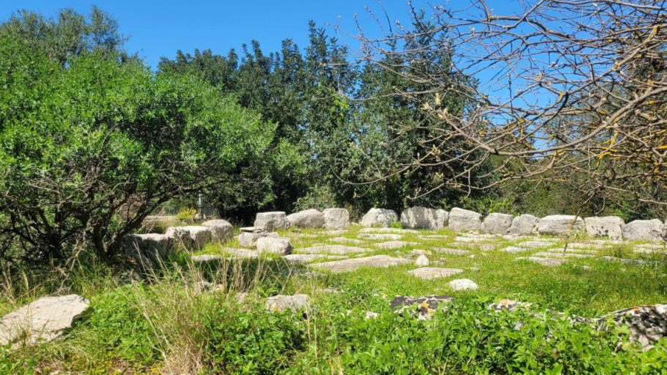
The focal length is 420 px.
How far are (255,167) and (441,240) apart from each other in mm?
6643

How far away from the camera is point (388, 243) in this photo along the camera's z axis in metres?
10.9

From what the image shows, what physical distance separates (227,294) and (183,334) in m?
0.64

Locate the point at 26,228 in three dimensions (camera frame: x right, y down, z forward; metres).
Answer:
(-4.15, 0.55, 5.71)

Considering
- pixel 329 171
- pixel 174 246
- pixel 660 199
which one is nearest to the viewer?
pixel 660 199

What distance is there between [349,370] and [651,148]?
6.98 ft

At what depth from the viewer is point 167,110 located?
6.00 meters

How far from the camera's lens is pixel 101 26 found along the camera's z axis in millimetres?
23092

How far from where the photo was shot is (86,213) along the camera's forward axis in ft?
18.9

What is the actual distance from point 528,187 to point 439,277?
14983 mm

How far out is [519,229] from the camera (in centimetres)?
1481

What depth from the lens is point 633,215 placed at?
17.3 meters

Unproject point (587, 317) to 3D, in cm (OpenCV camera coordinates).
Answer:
(203, 104, 332)

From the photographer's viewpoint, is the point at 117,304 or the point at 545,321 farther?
the point at 117,304

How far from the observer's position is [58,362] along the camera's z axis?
11.8ft

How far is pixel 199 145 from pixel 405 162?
434 inches

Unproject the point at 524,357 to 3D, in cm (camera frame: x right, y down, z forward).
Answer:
(119, 106, 260)

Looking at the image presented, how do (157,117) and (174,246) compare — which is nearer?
(157,117)

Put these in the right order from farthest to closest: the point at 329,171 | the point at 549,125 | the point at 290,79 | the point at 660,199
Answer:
the point at 290,79
the point at 329,171
the point at 660,199
the point at 549,125

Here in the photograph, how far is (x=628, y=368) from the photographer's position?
2.50m

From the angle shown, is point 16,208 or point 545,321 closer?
point 545,321

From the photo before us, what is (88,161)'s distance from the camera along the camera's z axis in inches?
198

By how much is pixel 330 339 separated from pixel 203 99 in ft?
15.2
